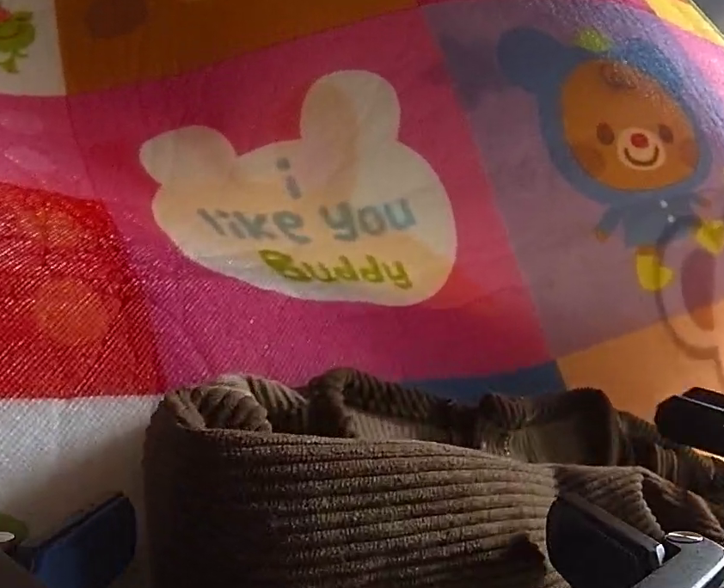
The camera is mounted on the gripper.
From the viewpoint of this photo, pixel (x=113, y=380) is 17.2 centimeters away.
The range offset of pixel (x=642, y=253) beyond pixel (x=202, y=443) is 18.0 centimeters.
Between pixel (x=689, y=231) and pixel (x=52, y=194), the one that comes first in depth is pixel (x=52, y=194).
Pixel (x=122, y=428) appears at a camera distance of 16.4 centimeters.
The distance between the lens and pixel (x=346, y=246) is 29.1 centimeters.
